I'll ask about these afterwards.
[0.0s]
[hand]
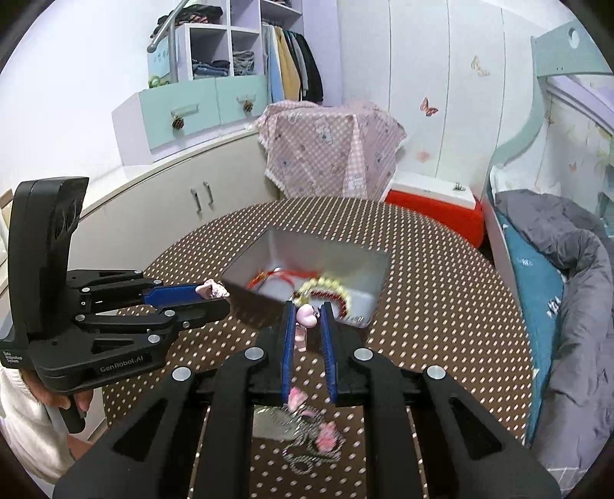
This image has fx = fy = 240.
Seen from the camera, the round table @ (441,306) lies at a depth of twenty-four centimetres.
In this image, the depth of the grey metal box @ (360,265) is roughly twenty-four centimetres.
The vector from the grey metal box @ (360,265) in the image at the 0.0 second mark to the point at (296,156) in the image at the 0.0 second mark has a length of ninety-five centimetres.
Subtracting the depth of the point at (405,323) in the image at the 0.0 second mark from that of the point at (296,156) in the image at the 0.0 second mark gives eighty-three centimetres.
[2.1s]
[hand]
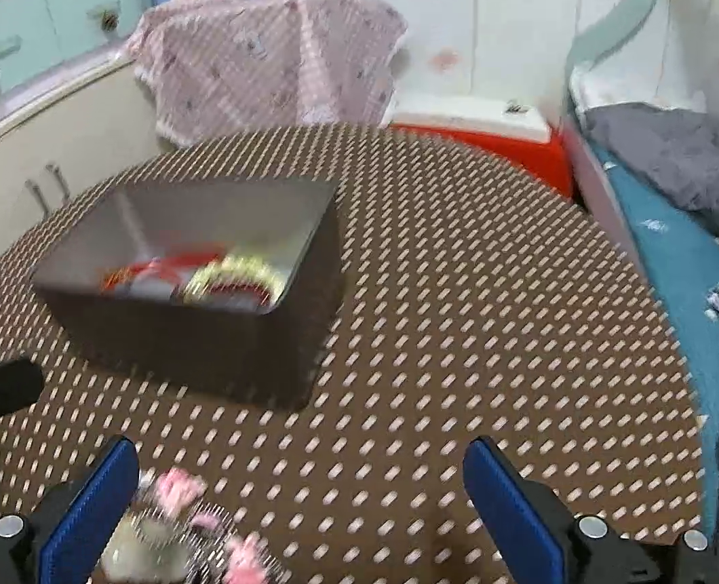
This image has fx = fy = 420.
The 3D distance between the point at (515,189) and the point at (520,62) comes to one hundred thirty-eight centimetres.
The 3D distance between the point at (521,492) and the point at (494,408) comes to ten centimetres.
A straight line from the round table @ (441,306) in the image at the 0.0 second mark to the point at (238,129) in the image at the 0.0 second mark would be one hundred eleven centimetres long.
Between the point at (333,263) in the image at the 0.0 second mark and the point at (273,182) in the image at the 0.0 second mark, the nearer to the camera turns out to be the point at (333,263) in the image at the 0.0 second mark.
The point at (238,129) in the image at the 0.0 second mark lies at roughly one hundred centimetres from the camera.
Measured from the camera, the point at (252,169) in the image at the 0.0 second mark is one hundred five centimetres away.
